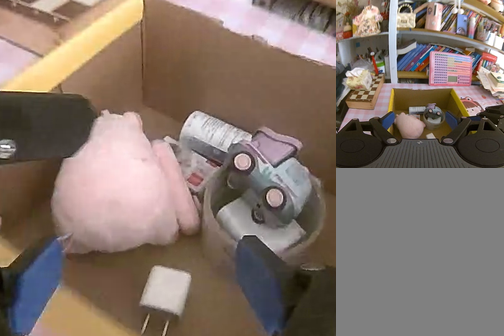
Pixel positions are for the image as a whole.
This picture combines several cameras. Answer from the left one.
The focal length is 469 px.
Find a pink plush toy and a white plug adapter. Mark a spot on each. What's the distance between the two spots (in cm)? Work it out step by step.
Pink plush toy: pixel (111, 193), depth ≈ 28.0 cm
White plug adapter: pixel (165, 296), depth ≈ 27.1 cm
Offset in the image plane ≈ 7.0 cm
Depth offset = 28.0 - 27.1 = 0.9 cm
Distance = √(offset in the image plane² + depth offset²) = √(7.0² + 0.9²) = 7.1 cm
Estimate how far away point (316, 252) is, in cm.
31.3
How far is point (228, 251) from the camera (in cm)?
29.3
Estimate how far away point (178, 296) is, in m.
0.271
